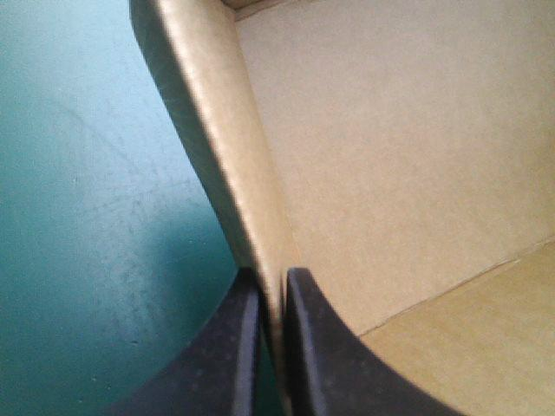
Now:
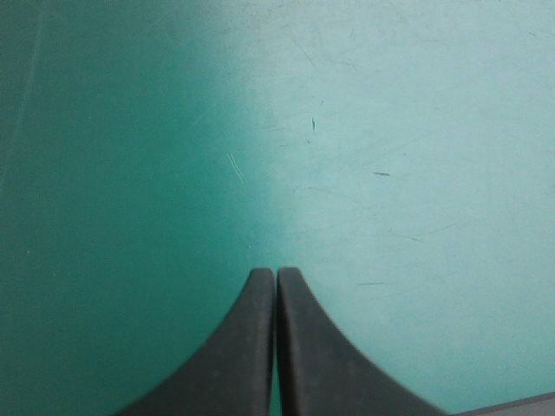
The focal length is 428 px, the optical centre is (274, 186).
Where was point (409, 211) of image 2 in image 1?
out of view
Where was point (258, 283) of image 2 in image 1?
on the gripper
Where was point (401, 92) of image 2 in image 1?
out of view
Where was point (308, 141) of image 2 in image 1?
out of view
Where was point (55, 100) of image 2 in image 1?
out of view
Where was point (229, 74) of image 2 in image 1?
out of view
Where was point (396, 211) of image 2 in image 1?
out of view
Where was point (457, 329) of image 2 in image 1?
out of view
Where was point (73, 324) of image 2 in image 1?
out of view
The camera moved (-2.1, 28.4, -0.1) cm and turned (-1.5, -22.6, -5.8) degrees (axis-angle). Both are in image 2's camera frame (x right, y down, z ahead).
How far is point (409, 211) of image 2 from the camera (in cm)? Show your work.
Match in image 1: out of view, so can't triangulate
Estimated depth ≈ 23.4 cm
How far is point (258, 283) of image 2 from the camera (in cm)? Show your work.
Match in image 1: it moves with the camera, so can't triangulate
Estimated depth ≈ 10.4 cm
